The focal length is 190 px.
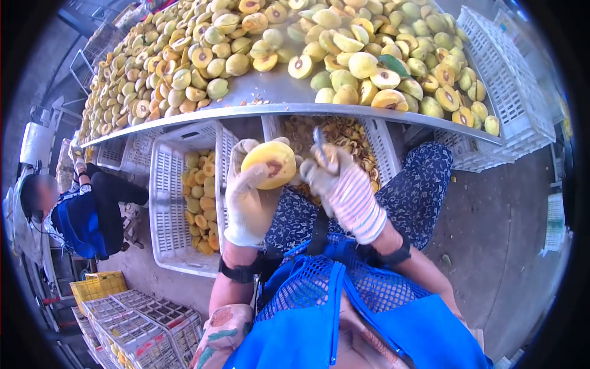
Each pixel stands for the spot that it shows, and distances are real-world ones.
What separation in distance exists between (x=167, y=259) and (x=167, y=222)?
159mm

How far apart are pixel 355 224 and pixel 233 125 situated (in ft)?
2.792

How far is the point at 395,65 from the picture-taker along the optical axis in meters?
0.305

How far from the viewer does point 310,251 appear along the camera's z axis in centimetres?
35.0

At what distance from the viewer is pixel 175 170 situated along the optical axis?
75.5 centimetres

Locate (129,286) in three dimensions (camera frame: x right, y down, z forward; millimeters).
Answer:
(-1223, 791, 877)

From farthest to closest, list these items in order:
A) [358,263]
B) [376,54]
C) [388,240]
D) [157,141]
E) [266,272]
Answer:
[157,141] > [376,54] > [266,272] > [358,263] > [388,240]

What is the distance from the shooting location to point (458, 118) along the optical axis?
29.9 cm

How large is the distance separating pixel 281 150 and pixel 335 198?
0.086 m

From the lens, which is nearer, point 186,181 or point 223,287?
point 223,287

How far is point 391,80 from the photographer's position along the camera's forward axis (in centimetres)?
29.6

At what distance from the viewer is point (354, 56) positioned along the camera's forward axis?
304mm

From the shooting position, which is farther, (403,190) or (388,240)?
(403,190)

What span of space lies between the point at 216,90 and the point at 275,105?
208mm

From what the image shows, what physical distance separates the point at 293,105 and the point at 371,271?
12.58 inches

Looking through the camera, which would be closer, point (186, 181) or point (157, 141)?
point (157, 141)

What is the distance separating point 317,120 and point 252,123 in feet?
1.023

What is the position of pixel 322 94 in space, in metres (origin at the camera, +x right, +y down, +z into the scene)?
(0.072, -0.191, 0.371)

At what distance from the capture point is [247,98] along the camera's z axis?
43.7 cm

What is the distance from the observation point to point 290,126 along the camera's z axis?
0.786 meters

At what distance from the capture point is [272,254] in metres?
0.303

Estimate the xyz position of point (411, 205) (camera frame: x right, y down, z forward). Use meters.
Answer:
(0.257, 0.048, 0.336)

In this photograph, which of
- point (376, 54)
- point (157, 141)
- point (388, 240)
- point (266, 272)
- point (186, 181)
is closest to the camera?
point (388, 240)
